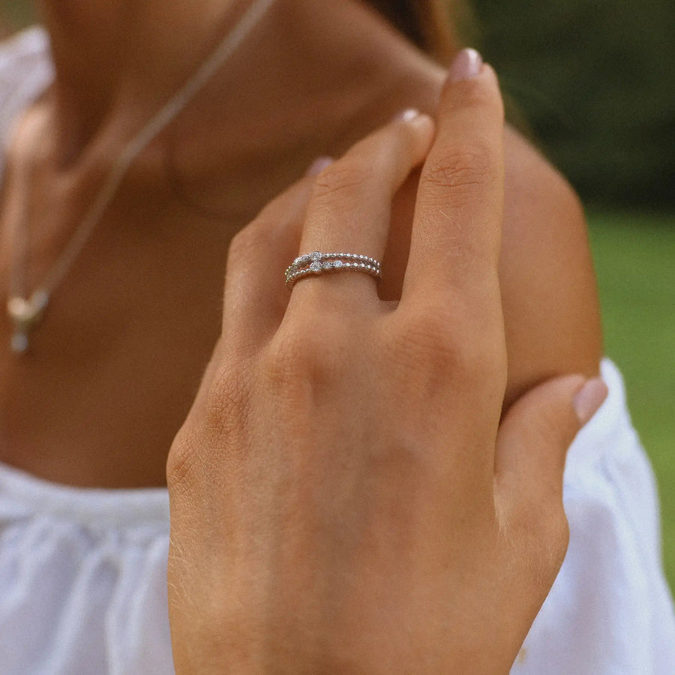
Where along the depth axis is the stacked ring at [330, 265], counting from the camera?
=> The camera is separated from the stacked ring at [330, 265] by 24.6 centimeters.
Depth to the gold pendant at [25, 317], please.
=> Seen from the camera, the gold pendant at [25, 317] lies at a depth of 35.7 centimeters.
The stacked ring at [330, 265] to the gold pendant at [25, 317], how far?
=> The estimated distance from the gold pendant at [25, 317] to the stacked ring at [330, 265] is 14.2 centimeters.
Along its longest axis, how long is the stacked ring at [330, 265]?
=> Along its longest axis, the stacked ring at [330, 265] measures 1.8 centimeters.
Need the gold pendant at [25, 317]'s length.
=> The real-world length of the gold pendant at [25, 317] comes to approximately 1.8 centimeters.
